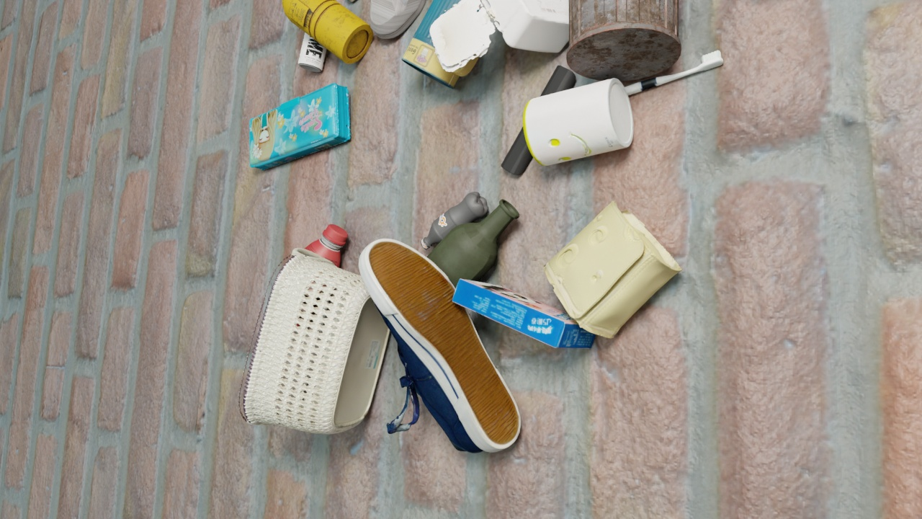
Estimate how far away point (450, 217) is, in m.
0.877
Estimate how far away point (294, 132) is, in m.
1.095
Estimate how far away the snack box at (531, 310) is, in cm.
78.4
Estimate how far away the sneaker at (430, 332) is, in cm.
81.9
